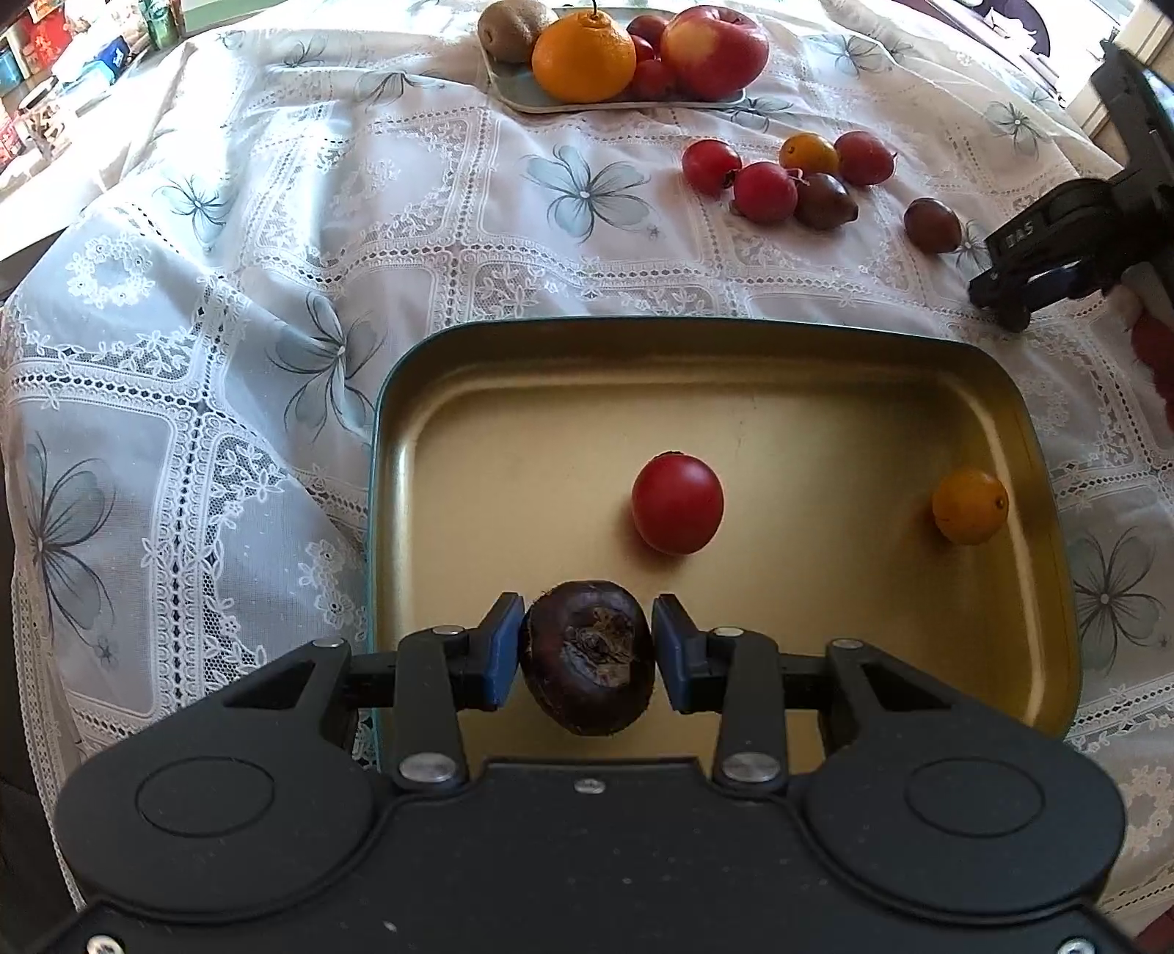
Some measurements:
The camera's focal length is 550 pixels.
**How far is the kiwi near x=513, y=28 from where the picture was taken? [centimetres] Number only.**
28.4

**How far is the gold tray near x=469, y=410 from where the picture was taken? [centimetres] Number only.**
22.1

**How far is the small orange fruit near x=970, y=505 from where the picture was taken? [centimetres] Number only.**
20.5

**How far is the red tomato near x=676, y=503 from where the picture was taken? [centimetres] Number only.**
19.1

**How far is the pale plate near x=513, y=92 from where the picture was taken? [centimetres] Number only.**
30.6

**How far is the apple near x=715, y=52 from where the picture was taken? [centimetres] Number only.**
28.1

